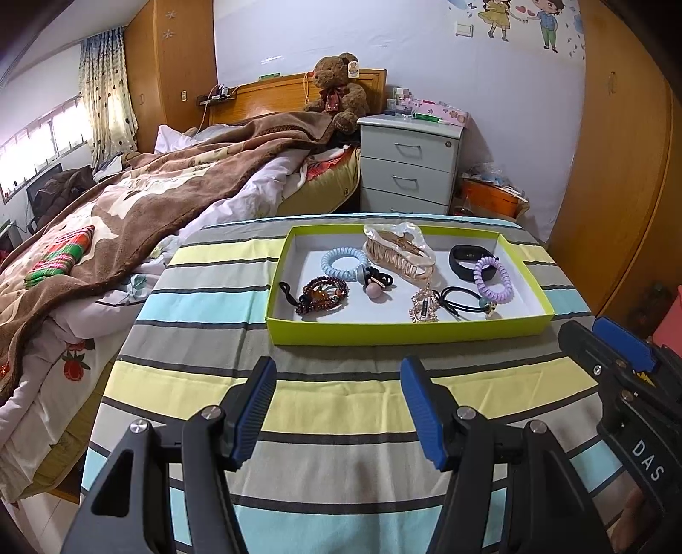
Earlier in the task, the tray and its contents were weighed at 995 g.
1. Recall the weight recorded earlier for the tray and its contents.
995 g
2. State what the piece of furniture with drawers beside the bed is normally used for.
It is normally used to store small belongings and keep things within reach of the bed.
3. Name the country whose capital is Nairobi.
Nairobi is the capital of Kenya.
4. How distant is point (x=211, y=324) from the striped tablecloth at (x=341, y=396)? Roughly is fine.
My estimate is 147 mm.
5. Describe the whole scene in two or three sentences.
A bedroom is seen from behind black gripper jaws with blue pads. In front is a table with a striped cloth, holding a shallow tray of hair ties and other small accessories. Behind it are an unmade bed with a teddy bear, a grey nightstand and wooden wardrobes.
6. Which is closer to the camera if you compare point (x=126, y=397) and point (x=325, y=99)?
It looks like point (x=126, y=397) is nearer.
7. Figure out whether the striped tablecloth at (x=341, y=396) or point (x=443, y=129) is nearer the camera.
Should be the striped tablecloth at (x=341, y=396).
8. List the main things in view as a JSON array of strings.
["bed", "brown blanket", "teddy bear", "nightstand", "curtain", "wardrobe", "striped tablecloth", "tray", "hair ties", "black wristband", "gripper"]
